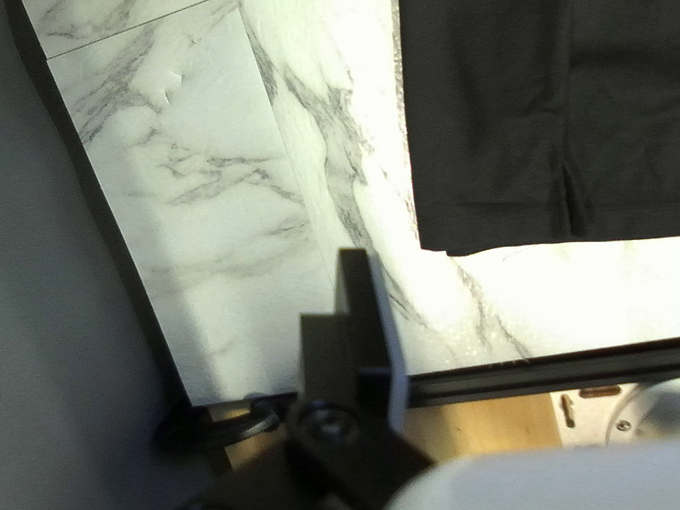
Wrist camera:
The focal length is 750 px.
Query: Which object, pixel x=301, y=504 or pixel x=308, y=172, has more distance to the camera?
Result: pixel x=308, y=172
Query: What is the depth value of pixel x=85, y=72?
Result: approximately 554 mm
Query: Less than 1000 mm from the camera: is that where pixel x=368, y=98 is?
Result: yes
Query: From this vantage point, how far off is pixel x=185, y=167?
Result: approximately 568 mm
Query: Find the depth of pixel x=311, y=190.
Result: approximately 555 mm
Query: How far does pixel x=311, y=190 sit from pixel x=368, y=98?
Result: approximately 77 mm
Query: the depth at pixel x=626, y=233?
Result: approximately 518 mm
